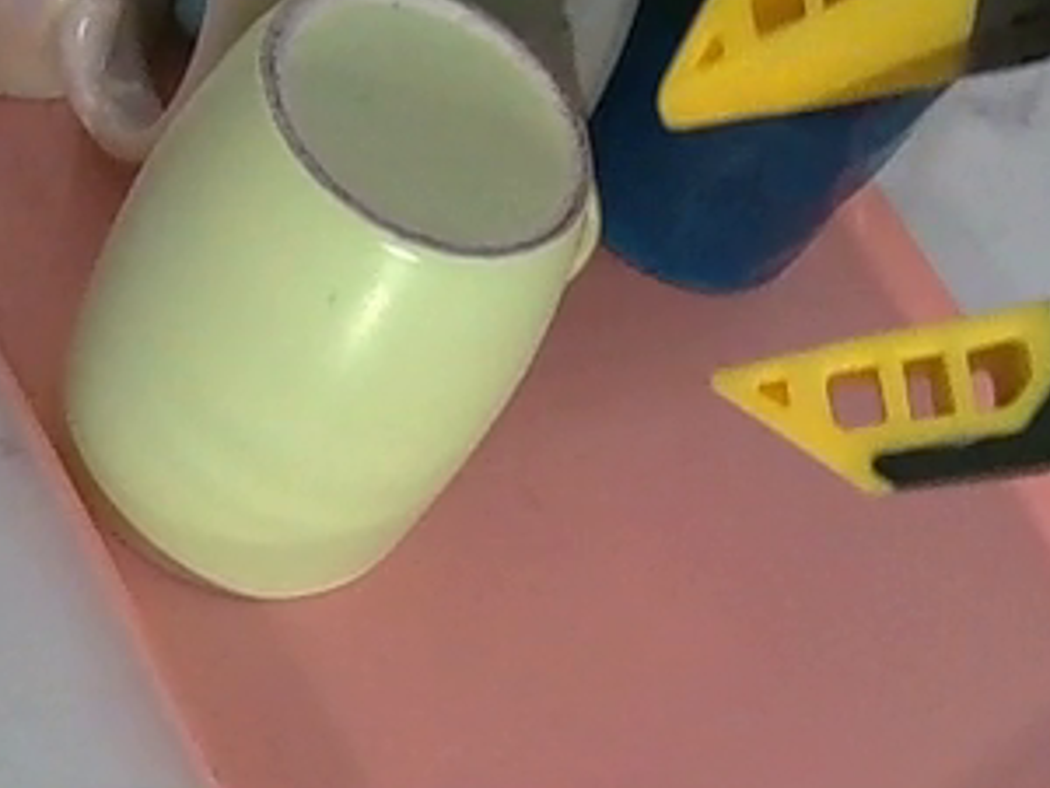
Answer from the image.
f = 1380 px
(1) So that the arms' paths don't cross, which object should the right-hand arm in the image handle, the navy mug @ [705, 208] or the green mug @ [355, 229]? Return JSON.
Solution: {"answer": "the navy mug"}
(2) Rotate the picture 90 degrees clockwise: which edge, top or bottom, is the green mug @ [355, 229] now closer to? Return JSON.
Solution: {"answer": "top"}
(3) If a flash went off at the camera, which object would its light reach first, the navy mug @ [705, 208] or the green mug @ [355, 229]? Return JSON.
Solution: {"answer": "the green mug"}
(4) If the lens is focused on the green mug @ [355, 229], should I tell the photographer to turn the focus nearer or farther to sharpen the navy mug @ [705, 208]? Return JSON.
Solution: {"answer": "farther"}
